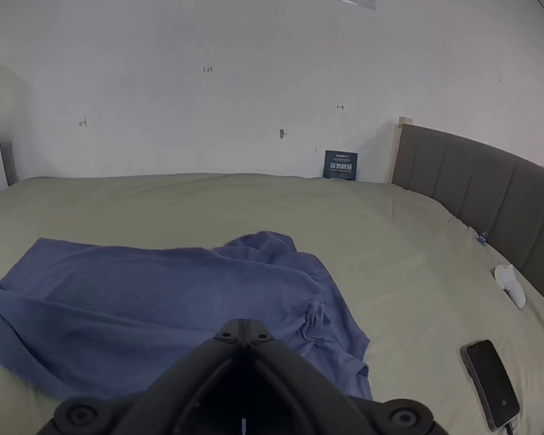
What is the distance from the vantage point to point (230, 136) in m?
1.001

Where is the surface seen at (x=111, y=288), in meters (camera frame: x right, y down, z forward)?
(-0.267, 0.119, 0.318)

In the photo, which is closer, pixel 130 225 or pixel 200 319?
pixel 200 319

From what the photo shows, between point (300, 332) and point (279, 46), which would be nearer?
point (300, 332)

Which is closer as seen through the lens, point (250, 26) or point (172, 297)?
point (172, 297)

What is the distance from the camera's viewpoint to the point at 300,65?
2.959 ft

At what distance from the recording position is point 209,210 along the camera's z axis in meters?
0.627

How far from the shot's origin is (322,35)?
845 millimetres

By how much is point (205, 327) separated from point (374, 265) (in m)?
0.353

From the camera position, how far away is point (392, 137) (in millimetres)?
1095

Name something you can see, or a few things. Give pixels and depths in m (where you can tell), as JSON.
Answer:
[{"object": "grey headboard", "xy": [515, 203]}, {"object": "shirt", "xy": [153, 300], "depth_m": 0.318}, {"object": "phone", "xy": [490, 382]}]

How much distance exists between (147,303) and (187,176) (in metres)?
0.692

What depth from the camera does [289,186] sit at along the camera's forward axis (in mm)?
879

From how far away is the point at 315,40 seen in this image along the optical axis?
0.853 meters

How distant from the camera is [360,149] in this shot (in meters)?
1.109

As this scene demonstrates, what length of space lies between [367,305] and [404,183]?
83.0 cm

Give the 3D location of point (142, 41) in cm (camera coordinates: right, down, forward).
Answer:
(-55.0, -79.2, 73.6)

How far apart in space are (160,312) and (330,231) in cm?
42.6
